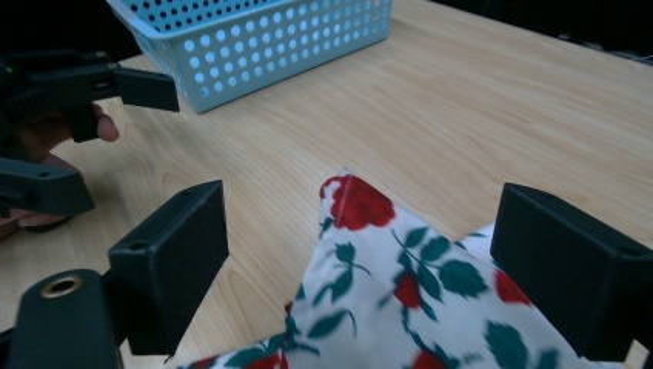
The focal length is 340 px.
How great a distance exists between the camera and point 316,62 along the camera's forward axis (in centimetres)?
38.7

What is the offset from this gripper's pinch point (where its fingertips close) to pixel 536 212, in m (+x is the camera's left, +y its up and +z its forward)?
(-0.041, 0.000, -0.033)

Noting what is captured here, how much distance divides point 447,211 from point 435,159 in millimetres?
55

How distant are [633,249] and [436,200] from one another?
0.601ft

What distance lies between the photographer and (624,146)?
276 millimetres

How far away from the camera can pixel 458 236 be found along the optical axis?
0.222 meters

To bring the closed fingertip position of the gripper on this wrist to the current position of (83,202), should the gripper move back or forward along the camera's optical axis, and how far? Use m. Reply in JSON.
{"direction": "forward", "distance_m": 0.032}

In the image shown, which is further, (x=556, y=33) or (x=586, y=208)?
(x=556, y=33)

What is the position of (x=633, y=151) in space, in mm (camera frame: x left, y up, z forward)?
(-252, 27, 272)

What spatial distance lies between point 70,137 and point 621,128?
17.50 inches

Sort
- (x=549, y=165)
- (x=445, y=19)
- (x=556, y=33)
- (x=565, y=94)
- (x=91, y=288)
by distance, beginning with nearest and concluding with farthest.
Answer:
1. (x=91, y=288)
2. (x=549, y=165)
3. (x=565, y=94)
4. (x=445, y=19)
5. (x=556, y=33)

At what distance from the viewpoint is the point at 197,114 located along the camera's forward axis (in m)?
0.337

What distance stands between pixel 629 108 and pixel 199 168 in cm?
39.7

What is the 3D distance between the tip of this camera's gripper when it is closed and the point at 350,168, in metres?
0.161

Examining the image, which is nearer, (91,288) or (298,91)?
(91,288)

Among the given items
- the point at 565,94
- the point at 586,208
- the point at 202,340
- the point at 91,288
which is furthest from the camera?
the point at 565,94

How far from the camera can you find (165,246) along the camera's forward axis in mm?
65

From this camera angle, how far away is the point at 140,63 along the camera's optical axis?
0.423 metres

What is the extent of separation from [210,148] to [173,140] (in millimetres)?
41

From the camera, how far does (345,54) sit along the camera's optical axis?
41.2cm

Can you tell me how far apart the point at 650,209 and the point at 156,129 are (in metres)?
0.405

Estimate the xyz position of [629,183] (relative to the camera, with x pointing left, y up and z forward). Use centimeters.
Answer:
(-22.6, 0.0, 24.8)

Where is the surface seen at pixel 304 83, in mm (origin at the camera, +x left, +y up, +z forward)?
(24, 111, 368)

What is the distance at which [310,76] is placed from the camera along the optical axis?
0.380 metres

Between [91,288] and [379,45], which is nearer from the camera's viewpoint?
[91,288]

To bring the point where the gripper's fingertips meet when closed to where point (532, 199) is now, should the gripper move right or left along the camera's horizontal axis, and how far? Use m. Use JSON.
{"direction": "right", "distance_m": 0.042}

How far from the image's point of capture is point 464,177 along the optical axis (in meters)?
0.259
